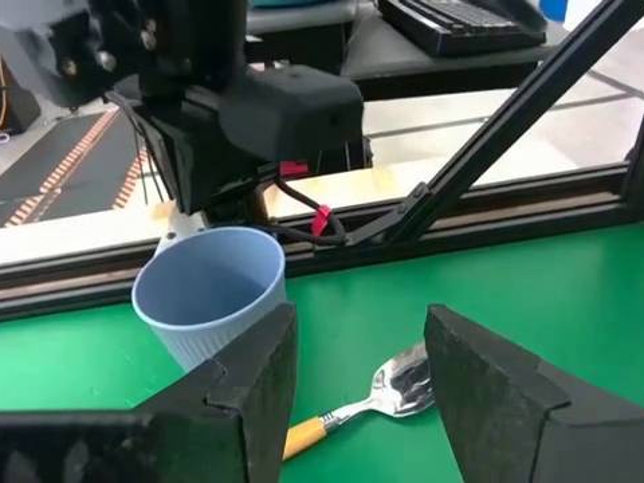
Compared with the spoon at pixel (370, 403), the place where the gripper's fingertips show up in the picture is higher.
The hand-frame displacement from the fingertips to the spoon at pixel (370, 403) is 19 millimeters to the right, 126 millimeters down and 120 millimeters forward.
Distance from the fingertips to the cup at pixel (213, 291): 178 millimeters.
